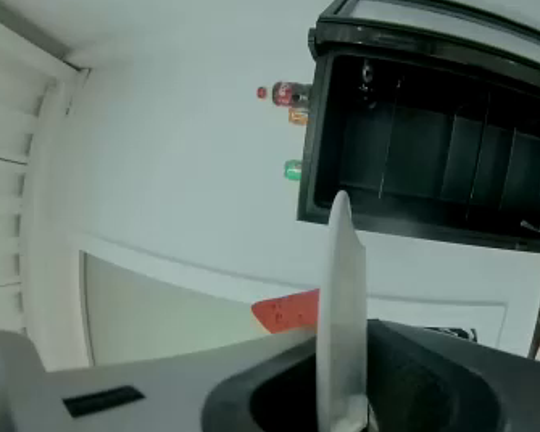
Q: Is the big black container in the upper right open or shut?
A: Open
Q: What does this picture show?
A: A wrist camera view shows a pale gripper finger in front of a white surface with a black open container, a bottle, cans and a red-orange object.
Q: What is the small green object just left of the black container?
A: It is a green drink can.
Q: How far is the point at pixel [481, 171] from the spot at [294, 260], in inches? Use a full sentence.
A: The estimated distance from the spot at [294, 260] to the point at pixel [481, 171] is 28.7 in.
